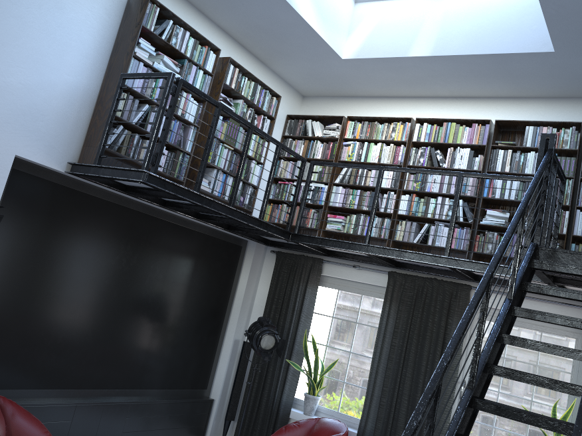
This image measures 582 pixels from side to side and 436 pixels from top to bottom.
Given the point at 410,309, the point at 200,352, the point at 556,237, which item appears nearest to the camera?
the point at 556,237

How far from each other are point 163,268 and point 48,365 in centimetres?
149

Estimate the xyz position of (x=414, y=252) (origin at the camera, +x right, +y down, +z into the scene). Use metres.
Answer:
(1.18, 0.33, 5.61)

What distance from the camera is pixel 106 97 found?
5.17 m

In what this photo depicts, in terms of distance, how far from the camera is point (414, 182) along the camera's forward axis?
6.54 meters

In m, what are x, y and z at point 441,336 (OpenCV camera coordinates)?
(1.56, 1.22, 6.11)

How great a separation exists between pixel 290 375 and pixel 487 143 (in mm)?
3443

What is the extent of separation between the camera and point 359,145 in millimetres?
7020

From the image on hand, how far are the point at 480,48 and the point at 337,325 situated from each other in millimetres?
3499

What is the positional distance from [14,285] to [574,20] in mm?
5104

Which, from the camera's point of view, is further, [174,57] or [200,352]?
[200,352]

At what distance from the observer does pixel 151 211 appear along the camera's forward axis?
240 inches

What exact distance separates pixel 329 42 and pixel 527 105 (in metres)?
2.27

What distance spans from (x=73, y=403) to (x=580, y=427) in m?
4.61

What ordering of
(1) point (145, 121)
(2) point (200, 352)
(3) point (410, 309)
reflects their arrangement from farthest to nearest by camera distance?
(2) point (200, 352) → (3) point (410, 309) → (1) point (145, 121)

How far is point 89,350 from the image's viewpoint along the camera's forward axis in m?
5.67

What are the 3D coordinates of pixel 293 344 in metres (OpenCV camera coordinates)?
(0.04, 1.50, 7.04)

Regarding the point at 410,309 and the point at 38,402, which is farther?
the point at 410,309

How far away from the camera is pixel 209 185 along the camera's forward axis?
624 cm

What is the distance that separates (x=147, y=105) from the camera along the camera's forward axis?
17.7 ft

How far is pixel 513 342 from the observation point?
3273mm

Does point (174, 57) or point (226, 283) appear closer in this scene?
point (174, 57)

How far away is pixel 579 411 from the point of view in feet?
7.22
